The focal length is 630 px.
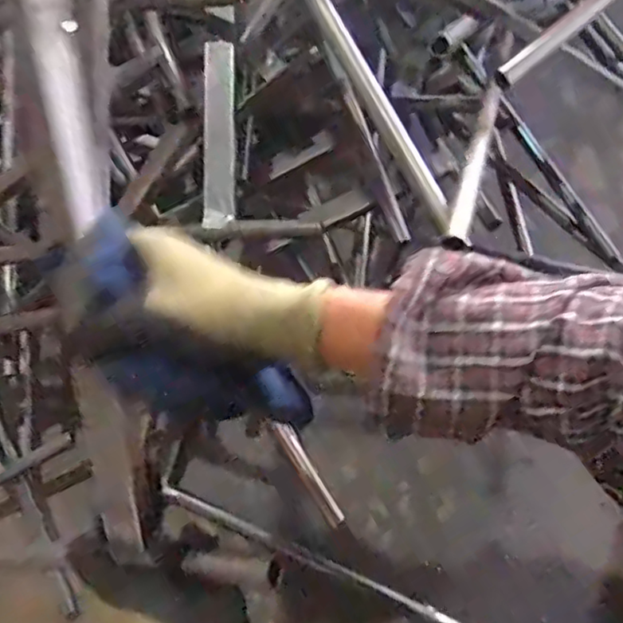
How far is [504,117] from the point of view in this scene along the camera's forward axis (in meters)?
0.814

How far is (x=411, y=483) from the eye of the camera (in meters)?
0.817

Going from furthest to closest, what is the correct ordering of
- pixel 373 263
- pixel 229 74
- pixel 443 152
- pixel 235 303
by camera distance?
pixel 373 263 > pixel 443 152 > pixel 229 74 > pixel 235 303

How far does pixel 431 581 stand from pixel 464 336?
1.825 ft

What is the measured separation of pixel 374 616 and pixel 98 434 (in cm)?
42.5

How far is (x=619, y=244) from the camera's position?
93.7cm

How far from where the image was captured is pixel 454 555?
78.2 cm

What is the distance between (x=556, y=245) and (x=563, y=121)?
0.667 feet

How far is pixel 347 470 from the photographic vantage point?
812mm

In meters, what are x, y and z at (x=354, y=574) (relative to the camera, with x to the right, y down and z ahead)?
(0.055, 0.325, 0.769)

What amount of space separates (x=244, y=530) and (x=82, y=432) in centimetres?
25.1

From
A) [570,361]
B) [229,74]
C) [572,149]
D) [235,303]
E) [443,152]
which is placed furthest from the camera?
[572,149]

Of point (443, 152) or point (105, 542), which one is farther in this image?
point (443, 152)

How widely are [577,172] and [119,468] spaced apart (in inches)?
31.21

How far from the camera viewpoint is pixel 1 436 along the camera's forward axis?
808 millimetres

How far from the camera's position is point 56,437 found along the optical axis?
2.751 feet

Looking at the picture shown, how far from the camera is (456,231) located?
1.442ft

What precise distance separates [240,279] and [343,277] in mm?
459

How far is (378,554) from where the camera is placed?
77.8 centimetres

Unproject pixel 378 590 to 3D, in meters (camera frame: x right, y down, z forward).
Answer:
(0.084, 0.344, 0.764)

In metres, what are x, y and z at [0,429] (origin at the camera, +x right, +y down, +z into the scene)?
(-0.381, 0.146, 0.812)

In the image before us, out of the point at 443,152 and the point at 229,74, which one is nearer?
the point at 229,74

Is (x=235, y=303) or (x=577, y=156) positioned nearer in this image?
(x=235, y=303)
